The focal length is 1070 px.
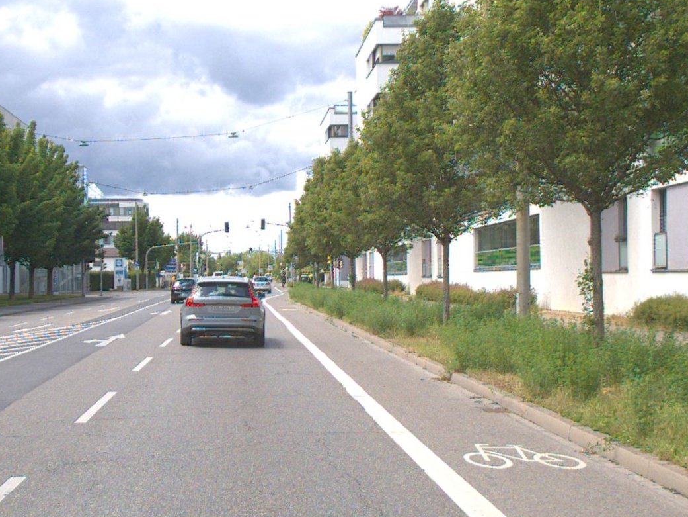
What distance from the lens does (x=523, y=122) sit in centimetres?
1419

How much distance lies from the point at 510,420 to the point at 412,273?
64.2 metres

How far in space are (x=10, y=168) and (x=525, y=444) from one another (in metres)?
55.1

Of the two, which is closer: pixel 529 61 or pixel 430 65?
pixel 529 61

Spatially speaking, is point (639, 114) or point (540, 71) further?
point (639, 114)

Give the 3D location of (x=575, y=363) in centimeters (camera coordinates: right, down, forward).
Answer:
(259, 112, 1227)

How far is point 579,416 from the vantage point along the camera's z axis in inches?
427

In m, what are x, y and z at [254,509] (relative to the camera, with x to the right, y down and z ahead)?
(-0.58, 1.54, 6.84)

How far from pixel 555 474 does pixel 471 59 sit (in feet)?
27.1

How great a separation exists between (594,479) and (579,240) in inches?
1239

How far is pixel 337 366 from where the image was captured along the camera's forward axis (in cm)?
1781

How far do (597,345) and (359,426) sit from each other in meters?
4.15

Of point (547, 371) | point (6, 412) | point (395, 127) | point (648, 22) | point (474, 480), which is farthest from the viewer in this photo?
point (395, 127)

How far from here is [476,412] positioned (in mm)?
12144

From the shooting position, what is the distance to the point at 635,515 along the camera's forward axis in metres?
7.01

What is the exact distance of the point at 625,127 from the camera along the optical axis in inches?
556

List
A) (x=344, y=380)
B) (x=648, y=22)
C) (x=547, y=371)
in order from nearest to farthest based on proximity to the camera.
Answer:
(x=547, y=371)
(x=648, y=22)
(x=344, y=380)

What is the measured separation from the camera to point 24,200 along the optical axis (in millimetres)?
63781

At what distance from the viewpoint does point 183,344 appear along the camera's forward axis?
74.5 feet

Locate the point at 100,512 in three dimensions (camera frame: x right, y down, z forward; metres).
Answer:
(-1.55, 1.53, 6.66)

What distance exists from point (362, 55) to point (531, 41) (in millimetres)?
60266

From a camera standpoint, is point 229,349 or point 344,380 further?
point 229,349

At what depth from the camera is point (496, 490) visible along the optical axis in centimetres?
776
